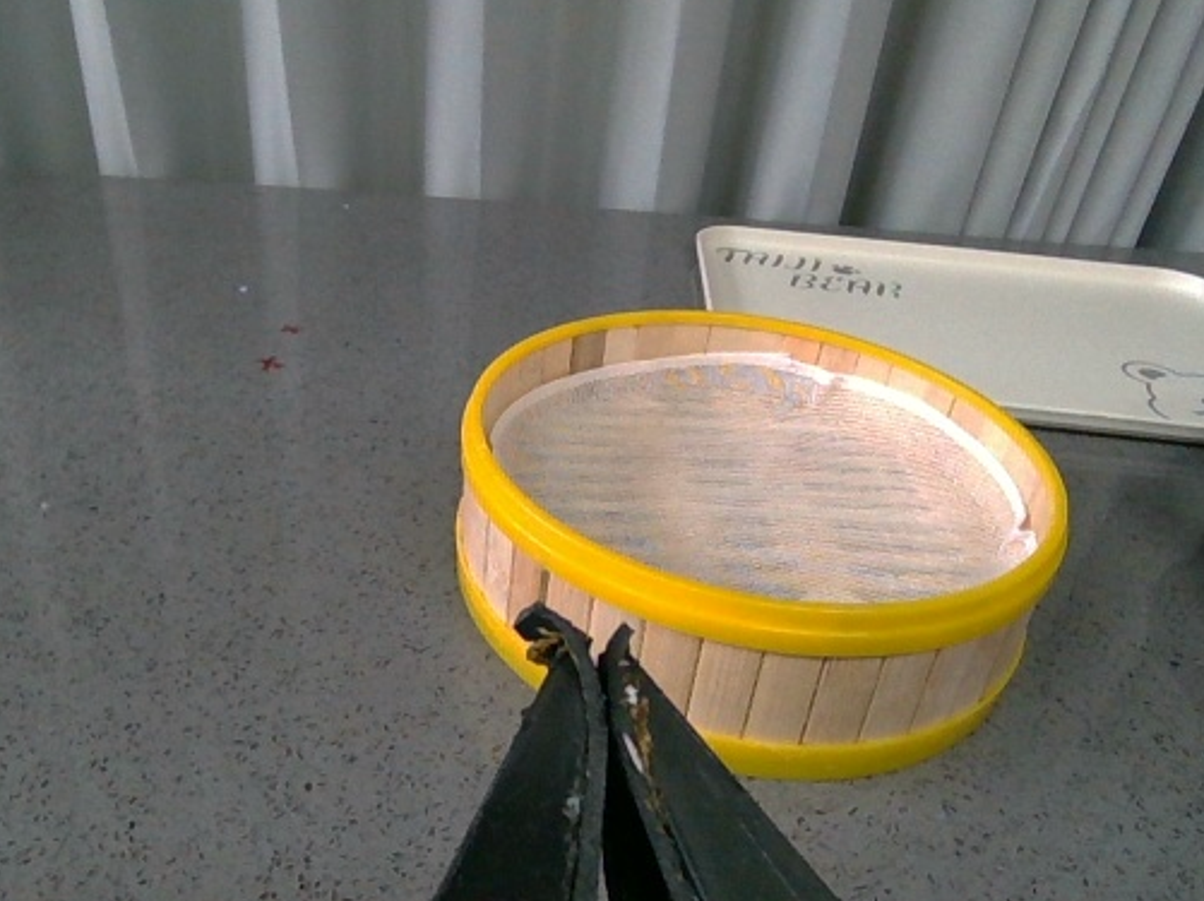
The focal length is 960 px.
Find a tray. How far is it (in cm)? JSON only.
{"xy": [1104, 347], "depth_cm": 62.0}
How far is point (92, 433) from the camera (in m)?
0.454
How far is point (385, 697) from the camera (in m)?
0.319
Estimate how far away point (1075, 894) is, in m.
0.269
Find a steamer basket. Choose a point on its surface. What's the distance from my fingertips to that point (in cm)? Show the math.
Where the fingertips would meet: pixel (575, 684), depth ≈ 10.2 cm
Steamer basket: pixel (794, 688), depth ≈ 27.9 cm
Ahead = object depth - fingertip depth = 27.9 - 10.2 = 17.7 cm
Right of the fingertips ≈ 7.9 cm
Down from the fingertips ≈ 3.9 cm
Distance = √(ahead² + right² + down²) = √(17.7² + 7.9² + 3.9²) = 19.8 cm
